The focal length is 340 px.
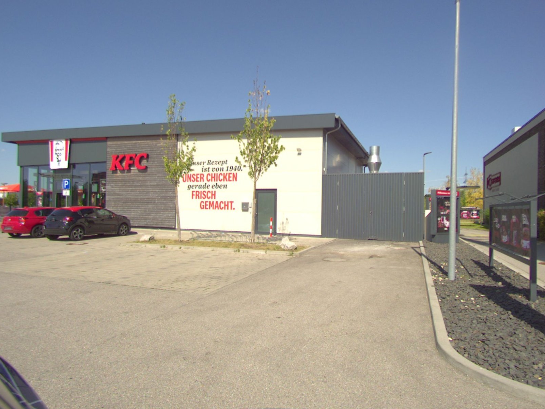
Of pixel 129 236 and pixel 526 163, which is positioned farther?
pixel 526 163

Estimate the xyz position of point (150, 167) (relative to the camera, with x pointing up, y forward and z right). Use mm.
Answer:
(2116, 20270, -7235)

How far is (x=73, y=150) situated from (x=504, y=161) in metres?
32.7

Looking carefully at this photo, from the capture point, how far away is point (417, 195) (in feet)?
48.4

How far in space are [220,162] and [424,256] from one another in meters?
11.7

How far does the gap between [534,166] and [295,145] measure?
15.5 meters

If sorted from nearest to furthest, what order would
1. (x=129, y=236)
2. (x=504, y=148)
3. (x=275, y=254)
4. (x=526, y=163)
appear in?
1. (x=275, y=254)
2. (x=129, y=236)
3. (x=526, y=163)
4. (x=504, y=148)

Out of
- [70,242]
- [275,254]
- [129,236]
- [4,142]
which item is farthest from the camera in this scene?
[4,142]

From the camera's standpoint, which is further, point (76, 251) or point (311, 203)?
point (311, 203)

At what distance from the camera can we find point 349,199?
15.9 m

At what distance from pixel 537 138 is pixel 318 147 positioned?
1438 cm

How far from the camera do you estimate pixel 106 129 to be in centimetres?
2143

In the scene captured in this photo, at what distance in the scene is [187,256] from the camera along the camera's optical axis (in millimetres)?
10481

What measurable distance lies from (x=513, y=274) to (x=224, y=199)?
13710 millimetres

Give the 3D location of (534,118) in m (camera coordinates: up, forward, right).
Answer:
(5.16, 20.76, 16.22)

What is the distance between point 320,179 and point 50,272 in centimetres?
1160

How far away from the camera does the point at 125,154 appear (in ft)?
68.9

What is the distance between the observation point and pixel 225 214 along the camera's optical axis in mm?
18382

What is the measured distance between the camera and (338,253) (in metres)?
11.0

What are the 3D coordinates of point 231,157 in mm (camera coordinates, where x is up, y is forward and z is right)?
(2453, 18337, -2210)

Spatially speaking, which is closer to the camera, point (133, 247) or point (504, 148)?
point (133, 247)

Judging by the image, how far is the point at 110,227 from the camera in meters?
16.5

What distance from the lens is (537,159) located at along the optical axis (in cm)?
2021
